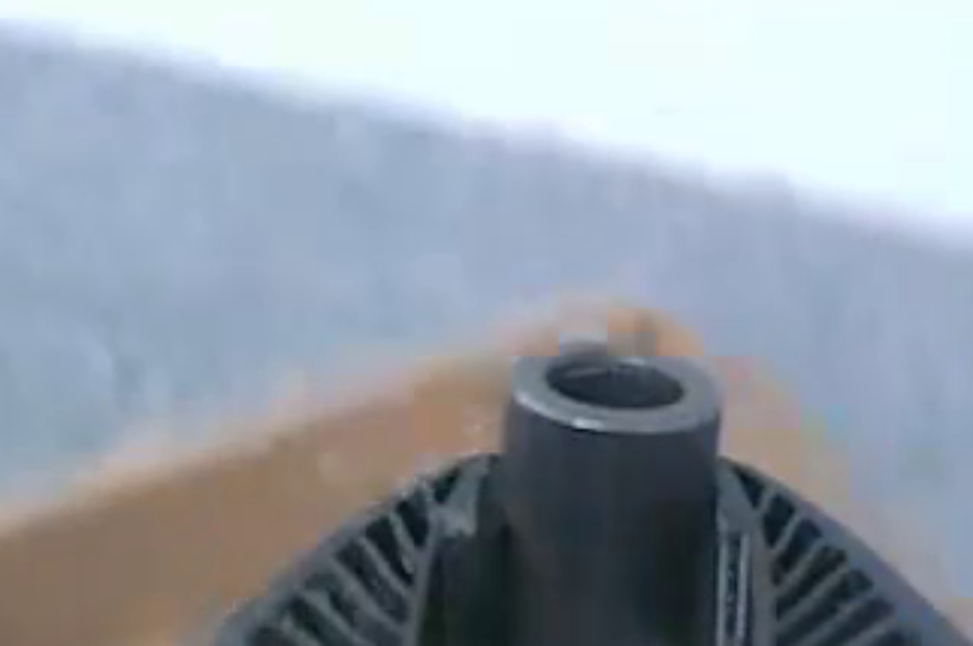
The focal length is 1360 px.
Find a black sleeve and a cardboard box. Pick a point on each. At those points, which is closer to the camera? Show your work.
Black sleeve: pixel (593, 578), depth ≈ 11.2 cm
Cardboard box: pixel (52, 620), depth ≈ 21.6 cm
Compare the depths: 11.2 < 21.6
Closer to the camera: black sleeve
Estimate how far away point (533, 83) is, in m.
0.370
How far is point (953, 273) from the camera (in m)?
0.373
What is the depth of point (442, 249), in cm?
34.2
